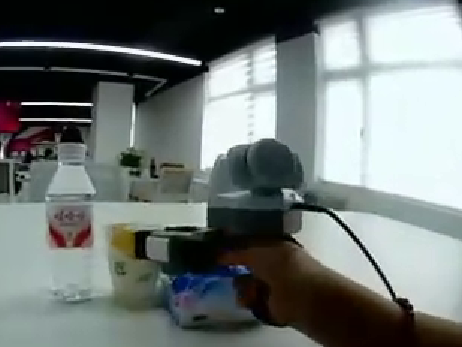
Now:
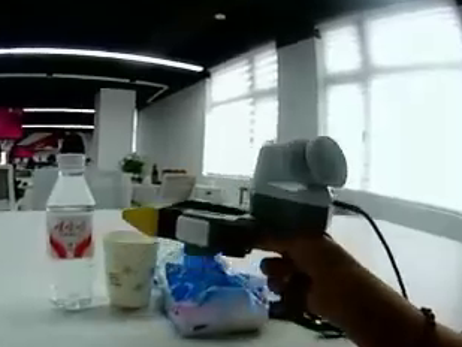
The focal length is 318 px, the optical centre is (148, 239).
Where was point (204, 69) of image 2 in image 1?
[202, 63]
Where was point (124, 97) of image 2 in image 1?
[122, 91]
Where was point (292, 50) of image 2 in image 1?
[291, 45]
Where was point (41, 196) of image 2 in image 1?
[39, 188]
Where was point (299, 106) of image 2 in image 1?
[298, 102]
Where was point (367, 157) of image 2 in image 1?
[365, 154]
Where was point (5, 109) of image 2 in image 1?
[3, 103]
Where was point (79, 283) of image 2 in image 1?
[79, 273]
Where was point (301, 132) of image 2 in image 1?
[299, 127]
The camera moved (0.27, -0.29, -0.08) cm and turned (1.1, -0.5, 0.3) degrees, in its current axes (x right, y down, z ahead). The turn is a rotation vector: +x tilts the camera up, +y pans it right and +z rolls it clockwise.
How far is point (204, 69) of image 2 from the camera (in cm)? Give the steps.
Match in image 1: (202, 63)
Lens distortion: too large to triangulate
Depth by eye ≈ 465.8 cm
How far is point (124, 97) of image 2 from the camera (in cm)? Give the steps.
Match in image 1: (122, 91)
Lens distortion: too large to triangulate
Depth by eye ≈ 607.0 cm
